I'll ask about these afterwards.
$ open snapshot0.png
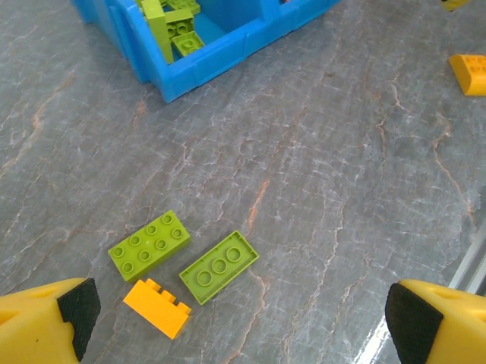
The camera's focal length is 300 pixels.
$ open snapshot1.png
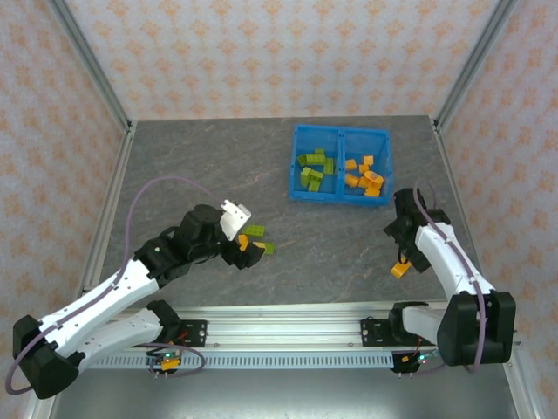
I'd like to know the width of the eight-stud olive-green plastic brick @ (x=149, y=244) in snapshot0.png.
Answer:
0.033 m
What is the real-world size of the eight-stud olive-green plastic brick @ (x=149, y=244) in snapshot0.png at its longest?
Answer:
0.063 m
